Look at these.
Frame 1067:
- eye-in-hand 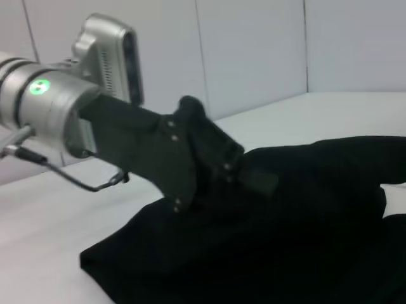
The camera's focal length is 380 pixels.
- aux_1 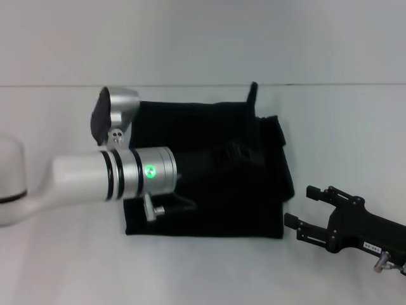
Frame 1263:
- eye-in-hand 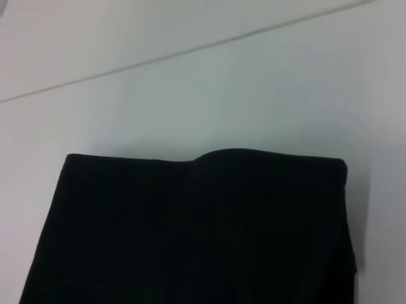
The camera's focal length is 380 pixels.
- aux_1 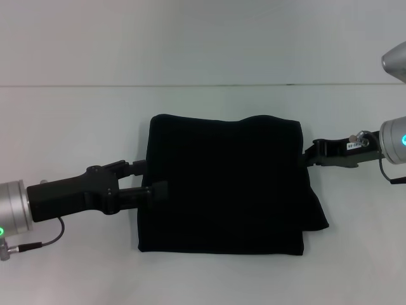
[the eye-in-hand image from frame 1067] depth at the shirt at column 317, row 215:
14 inches
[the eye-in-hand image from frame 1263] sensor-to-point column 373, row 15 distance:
11 inches
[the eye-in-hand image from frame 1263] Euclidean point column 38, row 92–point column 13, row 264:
10 inches
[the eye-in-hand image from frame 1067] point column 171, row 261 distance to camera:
14 inches
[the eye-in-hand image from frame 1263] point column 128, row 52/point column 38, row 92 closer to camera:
point column 128, row 52
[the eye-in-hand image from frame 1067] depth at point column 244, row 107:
42 inches
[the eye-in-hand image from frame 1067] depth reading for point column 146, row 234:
16 inches
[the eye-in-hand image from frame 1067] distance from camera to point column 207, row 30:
37 inches
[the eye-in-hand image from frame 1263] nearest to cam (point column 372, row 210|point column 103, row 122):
point column 372, row 210
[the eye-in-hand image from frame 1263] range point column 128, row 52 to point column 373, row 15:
11 inches
